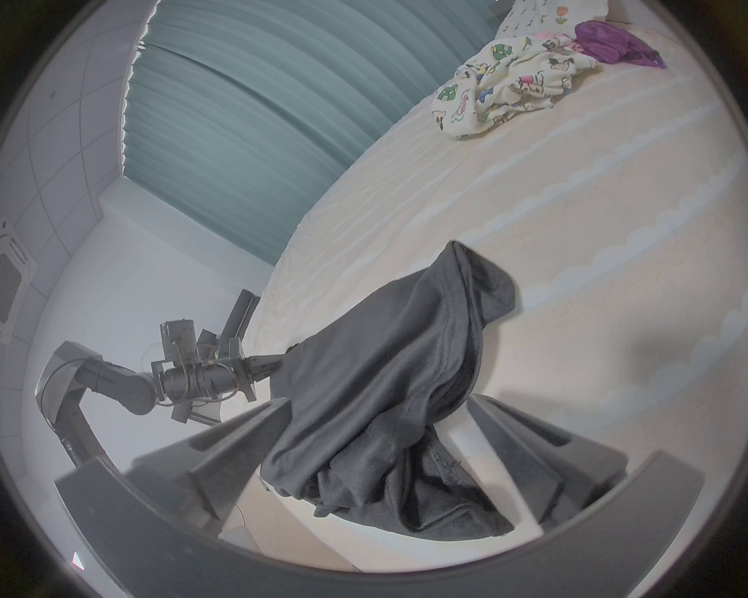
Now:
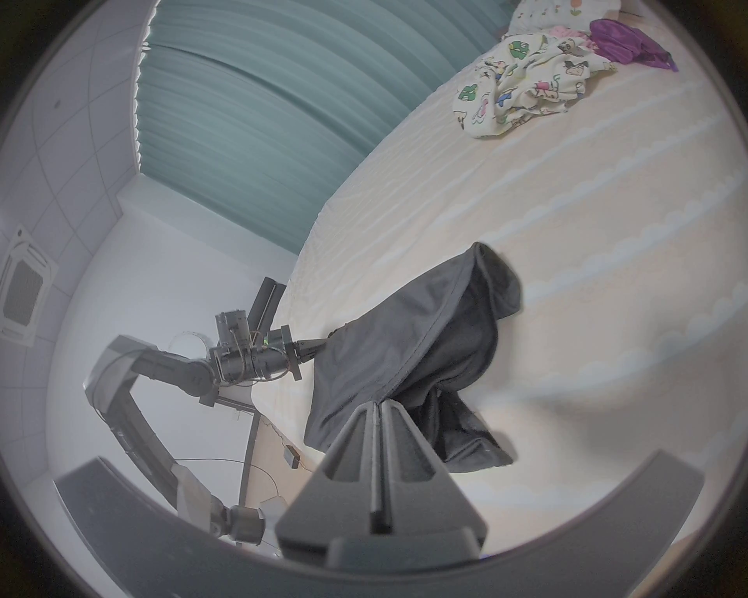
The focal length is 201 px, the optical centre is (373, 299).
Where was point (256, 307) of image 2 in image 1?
[232, 320]
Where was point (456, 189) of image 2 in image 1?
[433, 189]
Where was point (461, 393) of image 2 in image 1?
[440, 432]
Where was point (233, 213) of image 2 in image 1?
[213, 222]
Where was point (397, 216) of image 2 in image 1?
[371, 221]
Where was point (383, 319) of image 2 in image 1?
[346, 335]
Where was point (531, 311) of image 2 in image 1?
[530, 322]
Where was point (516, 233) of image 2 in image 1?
[503, 229]
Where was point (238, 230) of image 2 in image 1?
[216, 240]
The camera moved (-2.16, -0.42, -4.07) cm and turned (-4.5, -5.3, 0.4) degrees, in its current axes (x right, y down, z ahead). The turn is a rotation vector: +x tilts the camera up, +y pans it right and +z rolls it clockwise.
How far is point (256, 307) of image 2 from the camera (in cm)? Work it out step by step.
Same point in image 1: (232, 320)
Lens distortion: too large to triangulate
Estimated depth ≈ 216.1 cm
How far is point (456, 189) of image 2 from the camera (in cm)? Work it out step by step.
Same point in image 1: (433, 189)
Lens distortion: too large to triangulate
Estimated depth ≈ 27.1 cm
